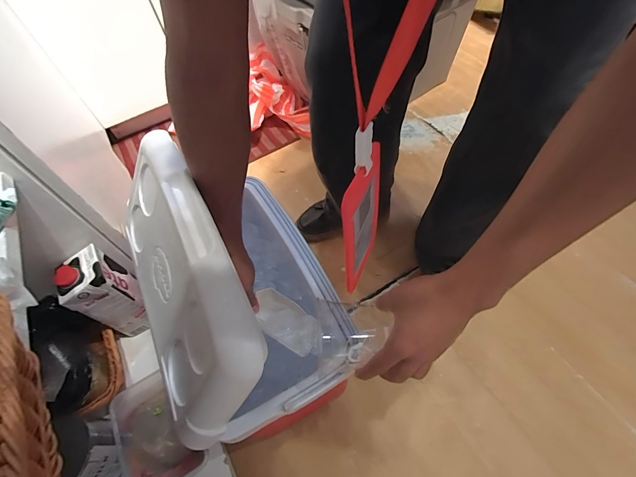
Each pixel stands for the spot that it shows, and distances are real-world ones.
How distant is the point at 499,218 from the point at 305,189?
725mm

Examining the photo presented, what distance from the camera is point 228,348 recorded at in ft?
0.90

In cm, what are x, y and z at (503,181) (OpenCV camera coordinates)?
(26.6, -8.1, 45.9)

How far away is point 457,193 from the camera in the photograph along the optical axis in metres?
0.54

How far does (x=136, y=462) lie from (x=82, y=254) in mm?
331

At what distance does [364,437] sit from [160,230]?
53.4 cm

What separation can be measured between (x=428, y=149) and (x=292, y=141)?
44.8 cm

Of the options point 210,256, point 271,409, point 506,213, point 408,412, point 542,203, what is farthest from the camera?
point 408,412

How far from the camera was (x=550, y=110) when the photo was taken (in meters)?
0.38

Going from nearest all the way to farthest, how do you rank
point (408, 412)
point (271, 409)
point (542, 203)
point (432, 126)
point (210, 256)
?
point (542, 203)
point (210, 256)
point (271, 409)
point (408, 412)
point (432, 126)

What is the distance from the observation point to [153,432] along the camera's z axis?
506 millimetres

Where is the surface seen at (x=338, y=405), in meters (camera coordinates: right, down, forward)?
(0.042, 0.341, 0.653)

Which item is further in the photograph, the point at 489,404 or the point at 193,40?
the point at 489,404

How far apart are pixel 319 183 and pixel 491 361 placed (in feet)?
2.07

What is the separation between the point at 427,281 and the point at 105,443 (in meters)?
0.52

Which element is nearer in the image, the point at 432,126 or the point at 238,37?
the point at 238,37

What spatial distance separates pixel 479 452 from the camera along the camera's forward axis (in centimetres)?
59.0

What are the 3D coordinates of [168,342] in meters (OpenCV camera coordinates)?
(-0.182, 0.127, 0.391)

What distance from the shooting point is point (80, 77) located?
0.88 meters

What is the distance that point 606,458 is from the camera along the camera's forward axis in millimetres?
581

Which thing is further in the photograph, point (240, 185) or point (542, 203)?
point (240, 185)

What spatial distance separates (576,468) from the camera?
0.58m

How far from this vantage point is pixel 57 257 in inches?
19.90
